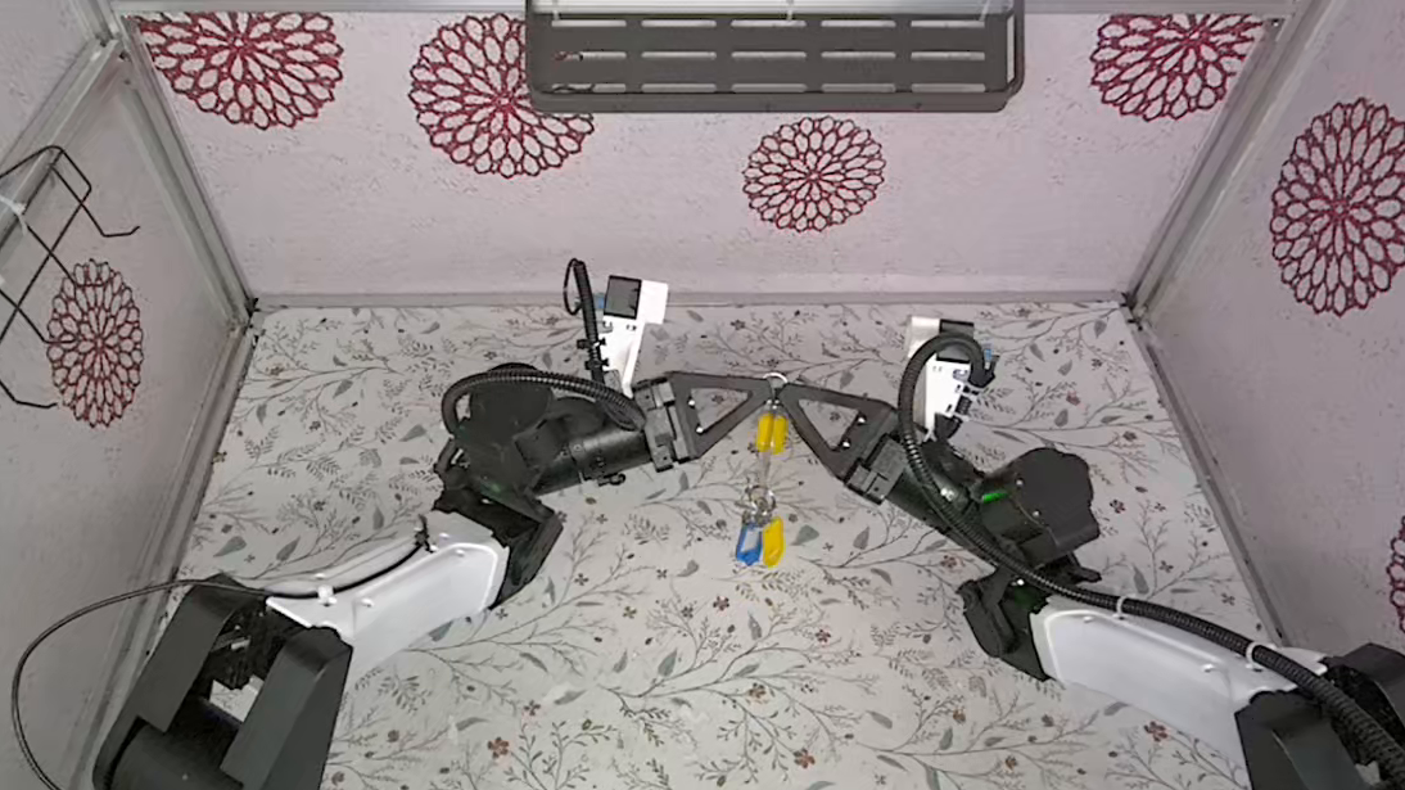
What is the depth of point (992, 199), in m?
1.177
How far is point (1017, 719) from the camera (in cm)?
89.4
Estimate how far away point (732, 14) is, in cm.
94.8
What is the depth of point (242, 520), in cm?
102.9
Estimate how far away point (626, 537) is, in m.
1.022
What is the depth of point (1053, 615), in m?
0.632
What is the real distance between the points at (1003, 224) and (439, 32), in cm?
71.5
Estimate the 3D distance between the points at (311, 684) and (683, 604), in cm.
54.7
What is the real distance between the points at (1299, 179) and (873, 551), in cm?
59.4
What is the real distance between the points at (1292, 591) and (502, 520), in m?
0.871
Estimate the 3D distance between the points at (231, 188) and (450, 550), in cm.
73.8
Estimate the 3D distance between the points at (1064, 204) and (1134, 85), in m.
0.166
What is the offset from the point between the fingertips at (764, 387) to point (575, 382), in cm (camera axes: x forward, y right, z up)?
-16.2, -13.2, 0.2
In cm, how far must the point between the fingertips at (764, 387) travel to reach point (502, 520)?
22.1
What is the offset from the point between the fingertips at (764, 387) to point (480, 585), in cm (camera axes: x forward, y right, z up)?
-9.7, -20.0, -13.2
